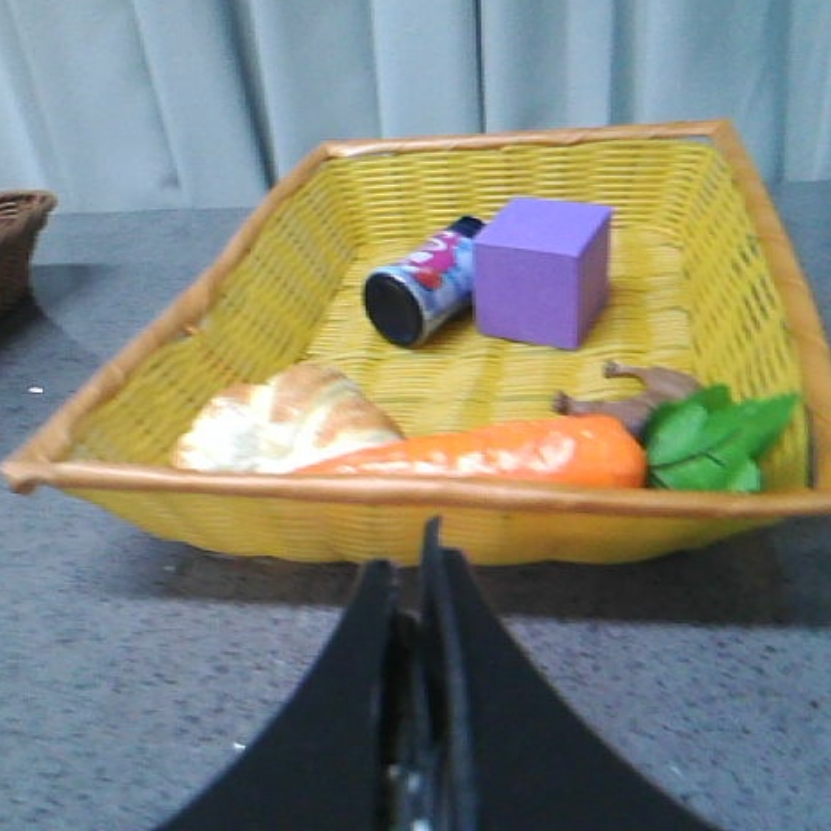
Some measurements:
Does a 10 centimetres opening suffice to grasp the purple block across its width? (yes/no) Yes.
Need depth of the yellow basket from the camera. Approximately 46 centimetres.
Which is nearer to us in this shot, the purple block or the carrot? The carrot.
